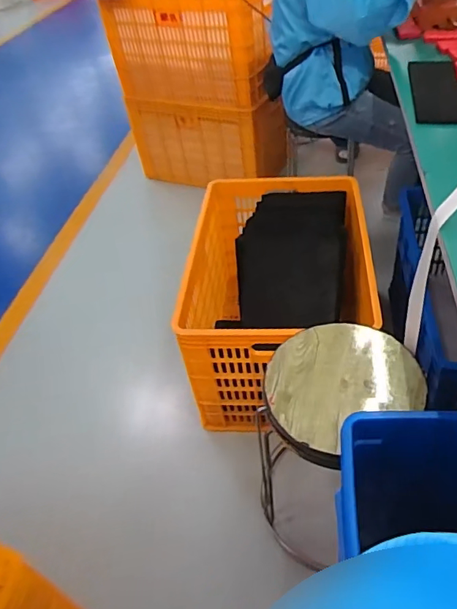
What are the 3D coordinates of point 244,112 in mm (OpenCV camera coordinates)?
(64, -729, 1780)

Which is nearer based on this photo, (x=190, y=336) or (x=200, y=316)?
(x=190, y=336)

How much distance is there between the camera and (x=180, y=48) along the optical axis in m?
1.727

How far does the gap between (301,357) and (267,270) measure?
305 millimetres

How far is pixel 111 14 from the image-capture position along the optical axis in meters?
1.750

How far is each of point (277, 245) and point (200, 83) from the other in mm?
991

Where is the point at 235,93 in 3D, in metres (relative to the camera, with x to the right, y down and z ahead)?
(0.029, -0.785, 1.739)

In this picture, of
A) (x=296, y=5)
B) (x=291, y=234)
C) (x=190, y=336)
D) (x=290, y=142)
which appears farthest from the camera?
(x=290, y=142)

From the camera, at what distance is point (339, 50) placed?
134.6 cm

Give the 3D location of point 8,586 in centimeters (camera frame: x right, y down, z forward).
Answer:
(-32.0, 41.3, 72.8)

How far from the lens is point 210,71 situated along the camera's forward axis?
173.7cm

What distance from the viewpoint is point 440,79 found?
1.017 meters

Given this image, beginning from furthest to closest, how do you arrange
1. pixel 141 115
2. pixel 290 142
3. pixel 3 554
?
pixel 141 115 > pixel 290 142 > pixel 3 554

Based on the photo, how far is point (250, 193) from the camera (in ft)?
4.771

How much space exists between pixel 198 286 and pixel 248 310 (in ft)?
0.478

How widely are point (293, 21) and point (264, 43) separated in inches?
16.01

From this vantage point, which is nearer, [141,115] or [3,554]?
[3,554]

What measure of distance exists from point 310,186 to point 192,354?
0.659 metres

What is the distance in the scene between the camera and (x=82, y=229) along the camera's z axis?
2151 millimetres

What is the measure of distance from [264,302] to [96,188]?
143.2cm

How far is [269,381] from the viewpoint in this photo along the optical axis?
2.752 ft

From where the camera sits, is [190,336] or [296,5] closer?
[190,336]

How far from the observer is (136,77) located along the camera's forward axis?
1878mm
